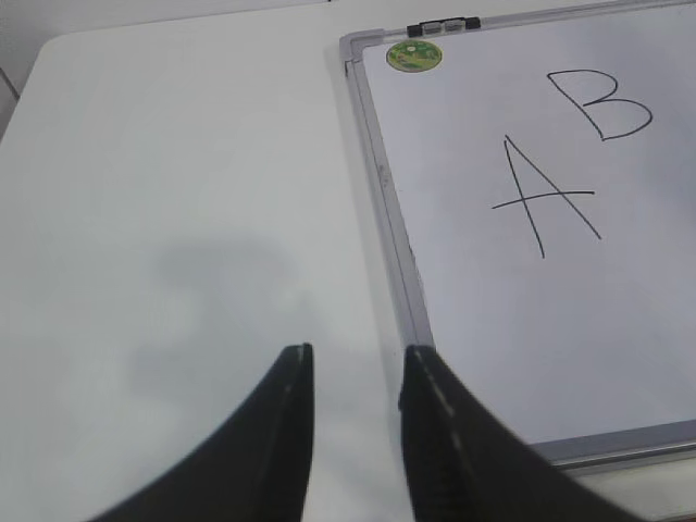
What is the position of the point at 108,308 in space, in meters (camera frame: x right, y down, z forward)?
(-0.187, 0.051, 0.420)

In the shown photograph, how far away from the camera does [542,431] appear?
34.0cm

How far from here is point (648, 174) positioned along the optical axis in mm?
472

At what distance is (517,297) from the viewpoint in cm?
40.3

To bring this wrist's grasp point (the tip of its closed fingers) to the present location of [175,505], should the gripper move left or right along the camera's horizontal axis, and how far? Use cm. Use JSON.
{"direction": "left", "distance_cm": 2.3}

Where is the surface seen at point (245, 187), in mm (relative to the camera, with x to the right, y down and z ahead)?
(-95, -51, 494)

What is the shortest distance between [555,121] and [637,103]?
0.087m

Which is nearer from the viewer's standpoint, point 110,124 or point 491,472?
point 491,472

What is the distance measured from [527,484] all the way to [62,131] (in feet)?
1.978

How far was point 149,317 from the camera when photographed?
0.413 m

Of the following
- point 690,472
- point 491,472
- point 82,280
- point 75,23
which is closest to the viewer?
point 491,472

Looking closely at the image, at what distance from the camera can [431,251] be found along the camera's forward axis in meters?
0.434

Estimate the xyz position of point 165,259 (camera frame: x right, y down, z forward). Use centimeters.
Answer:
(-15.2, 1.3, 44.6)

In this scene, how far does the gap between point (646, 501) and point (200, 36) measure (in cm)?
64.0

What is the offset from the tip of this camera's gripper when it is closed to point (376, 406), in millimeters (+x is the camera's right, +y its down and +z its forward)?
(16, 74, 238)

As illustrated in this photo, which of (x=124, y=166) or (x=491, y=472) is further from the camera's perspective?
(x=124, y=166)

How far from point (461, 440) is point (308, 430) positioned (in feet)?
0.123

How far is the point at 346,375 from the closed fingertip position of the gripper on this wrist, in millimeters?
260

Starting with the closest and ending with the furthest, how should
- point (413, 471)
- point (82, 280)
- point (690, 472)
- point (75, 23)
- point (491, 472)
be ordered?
point (491, 472) < point (413, 471) < point (690, 472) < point (82, 280) < point (75, 23)

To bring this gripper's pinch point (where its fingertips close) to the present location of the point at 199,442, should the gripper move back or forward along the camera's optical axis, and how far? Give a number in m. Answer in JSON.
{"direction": "forward", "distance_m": 0.231}

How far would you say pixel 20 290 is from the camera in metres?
0.434

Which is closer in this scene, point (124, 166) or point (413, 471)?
point (413, 471)

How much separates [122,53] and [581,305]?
1.885ft

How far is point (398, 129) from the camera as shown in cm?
52.7

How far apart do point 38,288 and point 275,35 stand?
15.58 inches

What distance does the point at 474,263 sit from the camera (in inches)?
16.68

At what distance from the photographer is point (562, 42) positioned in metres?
0.601
